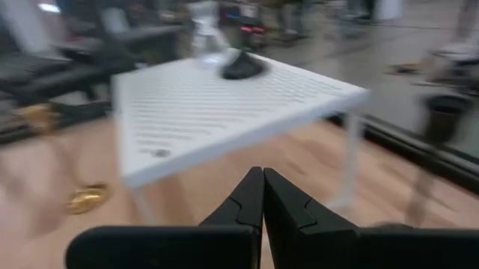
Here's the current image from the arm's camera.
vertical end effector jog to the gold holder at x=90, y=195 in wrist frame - down: 6.6 inches
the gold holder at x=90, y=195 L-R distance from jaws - left: 9.9 inches
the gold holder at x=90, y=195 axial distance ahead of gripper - 9.1 inches
